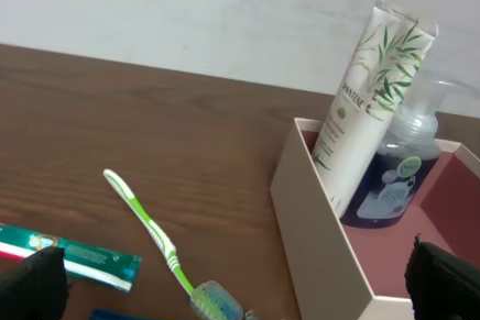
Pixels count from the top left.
Input: Where should a robot be, left or right of the bottle at pixel (407, 154), to push it away from the side edge of the picture it's nearest?
Output: right
Input: If I rotate the picture 90 degrees clockwise, is the gripper above or below the bottle at pixel (407, 154)?
Output: above
